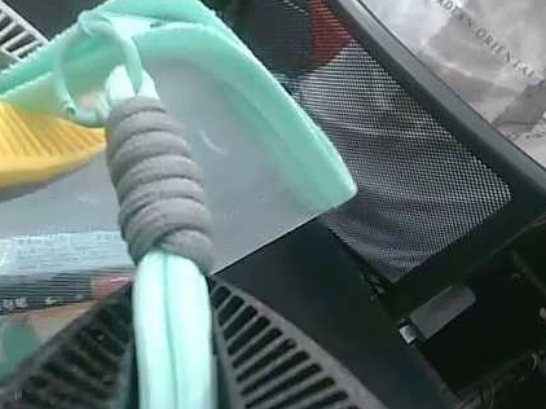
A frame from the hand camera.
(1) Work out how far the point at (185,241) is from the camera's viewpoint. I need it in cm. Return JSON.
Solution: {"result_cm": 11.5}
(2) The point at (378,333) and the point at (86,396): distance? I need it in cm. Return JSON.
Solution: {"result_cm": 41.6}
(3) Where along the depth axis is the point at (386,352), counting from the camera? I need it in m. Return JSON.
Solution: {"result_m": 0.473}
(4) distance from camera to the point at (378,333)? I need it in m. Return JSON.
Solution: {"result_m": 0.483}
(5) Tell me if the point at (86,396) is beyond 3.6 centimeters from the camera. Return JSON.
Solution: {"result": true}
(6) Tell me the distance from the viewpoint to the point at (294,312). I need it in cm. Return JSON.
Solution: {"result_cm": 44.4}
